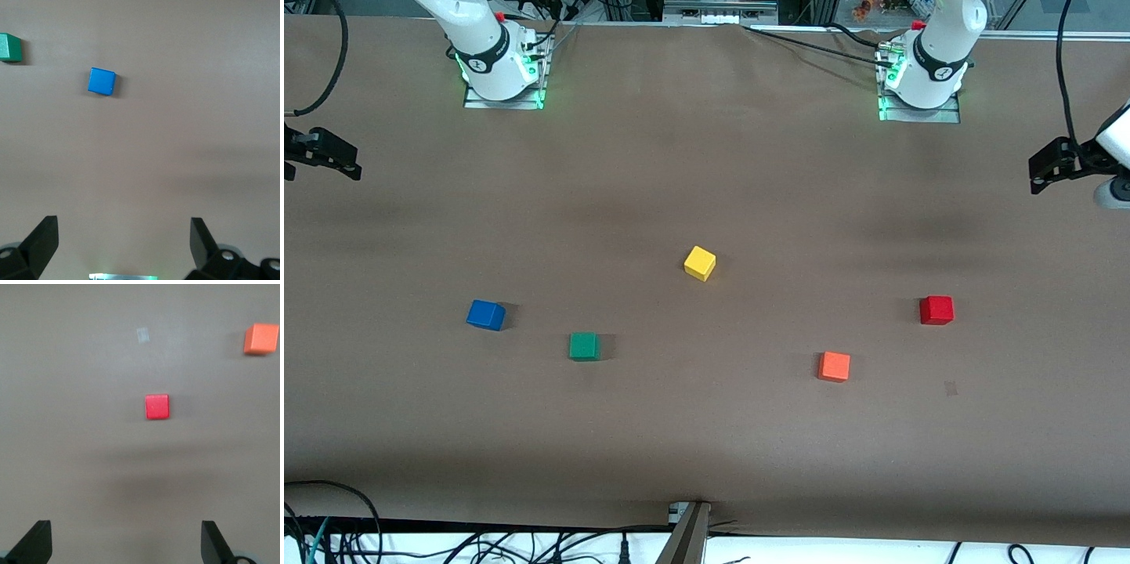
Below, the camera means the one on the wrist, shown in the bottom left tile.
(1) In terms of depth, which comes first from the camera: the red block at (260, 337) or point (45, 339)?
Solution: The red block at (260, 337)
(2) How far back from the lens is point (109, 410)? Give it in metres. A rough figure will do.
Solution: Approx. 0.59 m
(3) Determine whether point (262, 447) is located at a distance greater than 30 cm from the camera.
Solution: Yes
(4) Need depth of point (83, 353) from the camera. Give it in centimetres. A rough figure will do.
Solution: Approx. 58 cm
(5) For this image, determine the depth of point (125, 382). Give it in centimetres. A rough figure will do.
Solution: Approx. 58 cm
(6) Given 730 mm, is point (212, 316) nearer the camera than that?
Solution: Yes
